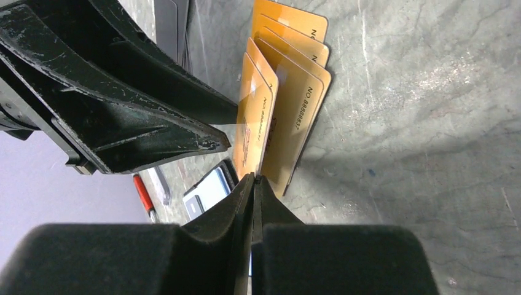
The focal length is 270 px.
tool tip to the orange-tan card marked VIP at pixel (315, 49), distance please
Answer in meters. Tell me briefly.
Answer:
Around 0.074 meters to the orange-tan card marked VIP at pixel (315, 49).
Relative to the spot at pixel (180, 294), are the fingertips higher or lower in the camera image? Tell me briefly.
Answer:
The fingertips are higher in the camera image.
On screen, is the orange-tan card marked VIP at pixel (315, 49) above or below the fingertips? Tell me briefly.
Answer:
In the frame, the orange-tan card marked VIP at pixel (315, 49) is above the fingertips.
